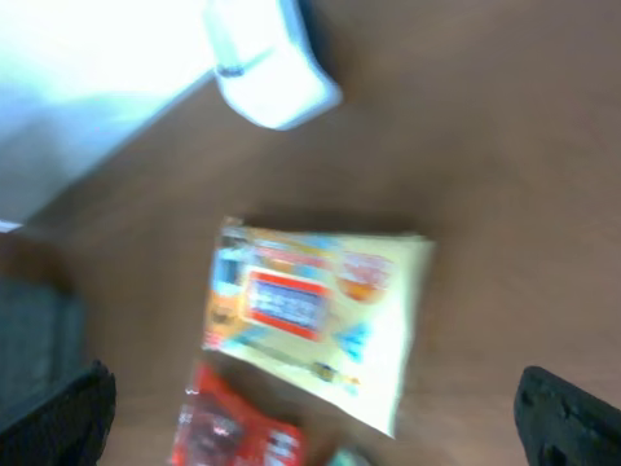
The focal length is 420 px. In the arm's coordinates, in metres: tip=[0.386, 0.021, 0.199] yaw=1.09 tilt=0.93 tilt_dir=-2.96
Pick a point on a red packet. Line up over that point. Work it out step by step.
Red packet: at (229, 435)
Where the gripper would land: (532, 360)
Gap right in the image ≈ -0.240 m
Gap up in the image ≈ -0.069 m
Image right, in the arm's axes = (cos(yaw), sin(yaw)) = (cos(1.09), sin(1.09)) = (0.462, 0.887)
Image up, in the arm's axes = (-sin(yaw), cos(yaw)) = (-0.887, 0.462)
Move = gap right × image right + gap up × image up = -0.240 × (0.462, 0.887) + (-0.069) × (-0.887, 0.462) = (-0.050, -0.245) m
Target = tip + move = (0.386, 0.021) + (-0.050, -0.245) = (0.336, -0.224) m
Distance to move = √((-0.050)² + (-0.245)²) = 0.250 m
Lined up to begin with (within 0.02 m)? 0.250 ≥ 0.02, so no
